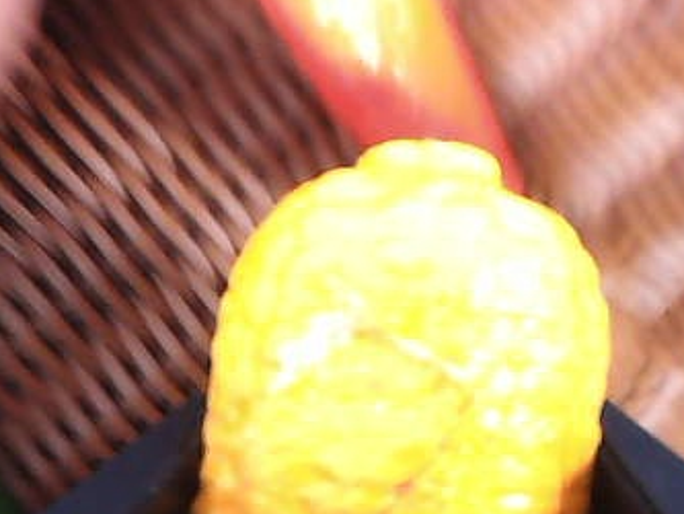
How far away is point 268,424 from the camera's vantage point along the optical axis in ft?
0.316

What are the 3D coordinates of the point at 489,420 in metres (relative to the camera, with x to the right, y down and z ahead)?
(0.015, 0.016, 0.093)

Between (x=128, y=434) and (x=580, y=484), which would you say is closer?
(x=580, y=484)

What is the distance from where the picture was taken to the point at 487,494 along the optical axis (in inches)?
3.71

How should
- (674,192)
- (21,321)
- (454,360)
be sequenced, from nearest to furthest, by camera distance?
(454,360)
(674,192)
(21,321)

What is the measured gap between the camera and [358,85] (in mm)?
151

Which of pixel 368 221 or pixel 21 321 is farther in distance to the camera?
pixel 21 321

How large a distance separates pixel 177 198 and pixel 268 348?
0.084 m

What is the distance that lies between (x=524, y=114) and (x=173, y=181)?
66 millimetres

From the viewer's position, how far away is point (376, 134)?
0.157 m

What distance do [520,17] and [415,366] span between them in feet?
0.258

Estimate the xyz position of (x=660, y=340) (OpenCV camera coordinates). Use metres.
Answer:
(0.060, 0.016, 0.175)

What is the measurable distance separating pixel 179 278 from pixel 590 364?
3.76 inches

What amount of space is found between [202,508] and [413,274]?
3.5cm

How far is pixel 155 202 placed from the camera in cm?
17.5

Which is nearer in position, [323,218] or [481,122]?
[323,218]

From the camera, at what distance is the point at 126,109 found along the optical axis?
0.175 metres

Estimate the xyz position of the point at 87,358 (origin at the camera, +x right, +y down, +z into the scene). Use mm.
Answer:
(-47, 18, 176)

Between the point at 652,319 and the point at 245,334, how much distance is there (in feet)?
0.329

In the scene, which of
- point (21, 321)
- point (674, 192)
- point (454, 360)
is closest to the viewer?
point (454, 360)

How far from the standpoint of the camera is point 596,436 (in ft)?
0.336

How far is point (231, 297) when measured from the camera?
106mm

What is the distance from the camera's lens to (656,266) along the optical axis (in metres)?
0.165
